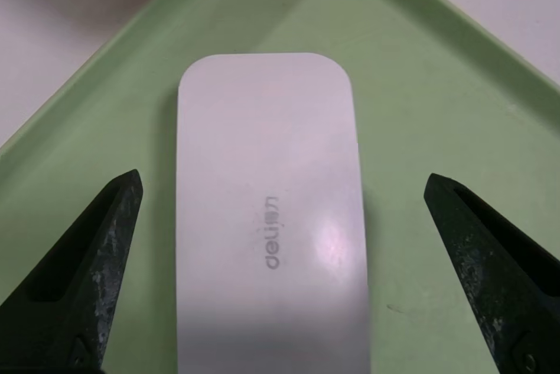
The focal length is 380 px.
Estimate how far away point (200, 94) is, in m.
0.130
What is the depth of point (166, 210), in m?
0.152
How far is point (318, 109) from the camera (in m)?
0.130
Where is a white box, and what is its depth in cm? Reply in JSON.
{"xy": [271, 159], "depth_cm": 12.5}
